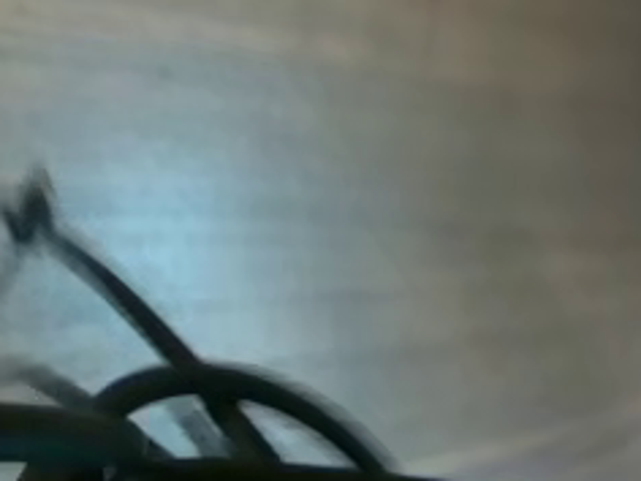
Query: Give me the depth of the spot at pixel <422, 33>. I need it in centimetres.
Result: around 54 cm
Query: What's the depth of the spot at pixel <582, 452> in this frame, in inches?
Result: around 27 in
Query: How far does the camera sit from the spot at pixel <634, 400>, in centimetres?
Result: around 73 cm
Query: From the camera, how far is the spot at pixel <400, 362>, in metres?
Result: around 0.53 m
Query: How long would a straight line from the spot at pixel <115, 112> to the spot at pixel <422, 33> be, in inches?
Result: around 9 in
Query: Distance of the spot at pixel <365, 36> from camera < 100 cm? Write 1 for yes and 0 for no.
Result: 1
